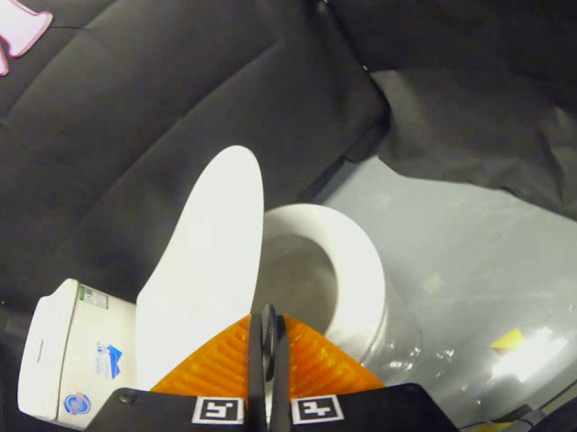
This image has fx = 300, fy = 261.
Checking: how far is the tank at <69, 356> from the pale grey floor at <499, 260>? Use a full sentence.
The distance of the tank at <69, 356> from the pale grey floor at <499, 260> is about 82.2 cm.
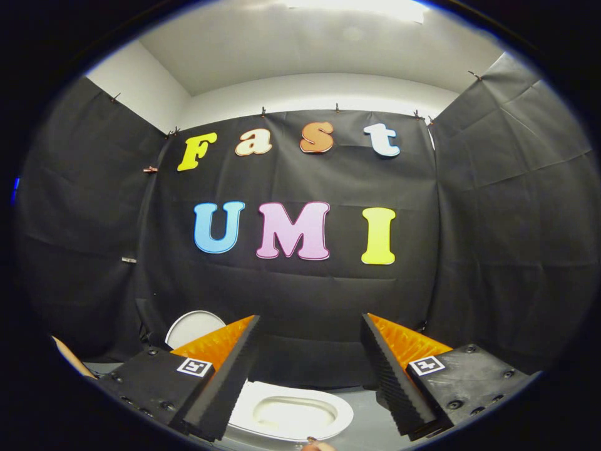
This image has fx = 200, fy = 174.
Checking: how far is pixel <223, 135> from the black cloth wall at <297, 294>? Use a full sentence.
The distance of pixel <223, 135> from the black cloth wall at <297, 294> is about 128.9 cm.
